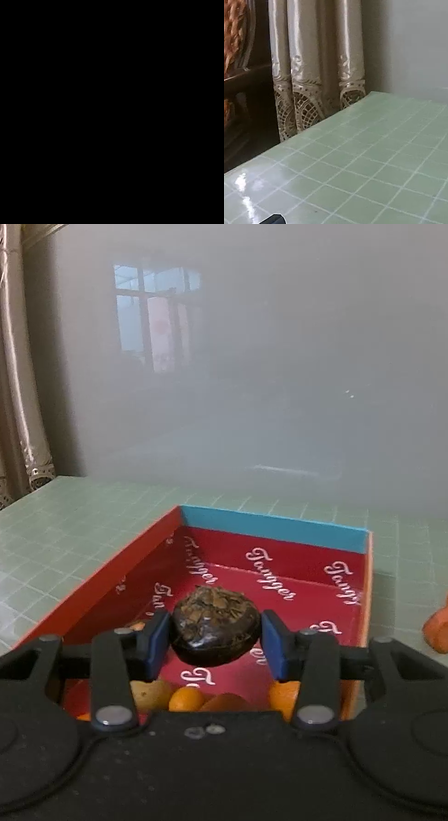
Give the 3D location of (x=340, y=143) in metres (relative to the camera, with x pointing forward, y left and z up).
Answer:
(0.365, -0.006, -0.042)

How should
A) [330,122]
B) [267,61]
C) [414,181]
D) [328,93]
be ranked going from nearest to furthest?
[414,181] → [330,122] → [328,93] → [267,61]

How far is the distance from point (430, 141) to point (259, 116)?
1.560ft

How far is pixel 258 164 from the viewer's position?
323mm

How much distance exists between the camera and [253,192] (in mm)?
269

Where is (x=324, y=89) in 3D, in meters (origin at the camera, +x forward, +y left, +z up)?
(0.622, 0.027, 0.050)

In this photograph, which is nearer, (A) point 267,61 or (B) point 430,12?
(B) point 430,12

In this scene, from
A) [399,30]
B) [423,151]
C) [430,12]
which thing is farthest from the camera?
[399,30]

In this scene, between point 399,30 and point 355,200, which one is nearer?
point 355,200

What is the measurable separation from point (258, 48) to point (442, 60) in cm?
45.0

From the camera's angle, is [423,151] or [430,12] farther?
[430,12]

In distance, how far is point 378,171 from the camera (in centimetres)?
29.2

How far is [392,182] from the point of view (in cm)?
26.8

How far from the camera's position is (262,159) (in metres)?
0.333

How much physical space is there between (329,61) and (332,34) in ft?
0.210

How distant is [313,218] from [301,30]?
0.427m

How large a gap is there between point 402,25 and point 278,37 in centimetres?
27.3

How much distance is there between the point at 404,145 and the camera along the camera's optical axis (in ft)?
1.133

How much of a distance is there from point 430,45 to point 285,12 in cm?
31.9

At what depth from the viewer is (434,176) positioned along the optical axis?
27.1 centimetres

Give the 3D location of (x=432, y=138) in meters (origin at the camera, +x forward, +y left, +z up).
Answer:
(0.358, -0.133, -0.035)

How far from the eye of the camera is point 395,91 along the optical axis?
24.71 inches

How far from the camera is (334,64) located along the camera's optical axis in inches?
24.73
